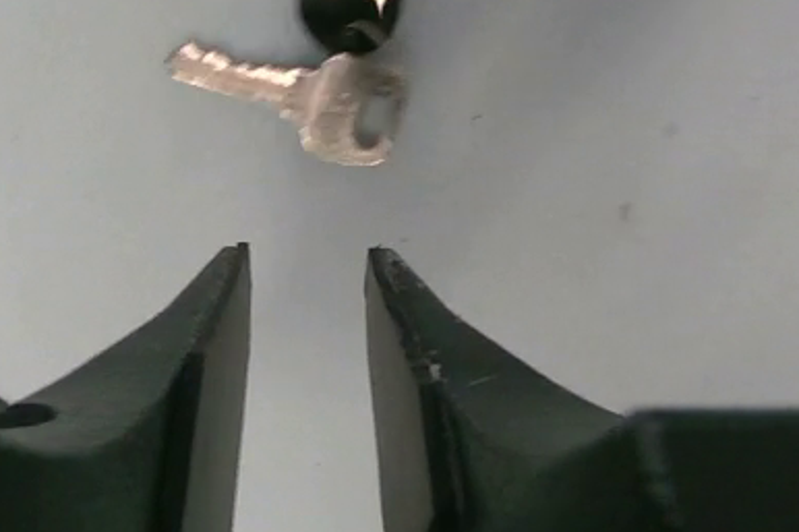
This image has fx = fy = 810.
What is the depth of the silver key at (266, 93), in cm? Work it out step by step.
Actual size ~ 5.2 cm
Edge pixels: (171, 74), (399, 120)
Size in pixels = sqrt((399 - 171)**2 + (120 - 74)**2) = 233 px
Depth = focal length * actual size / size in pixels = 810 * 5.2 / 233 = 18.1 cm
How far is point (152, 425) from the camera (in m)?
0.072
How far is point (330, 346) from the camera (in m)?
0.200
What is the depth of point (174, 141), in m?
0.189
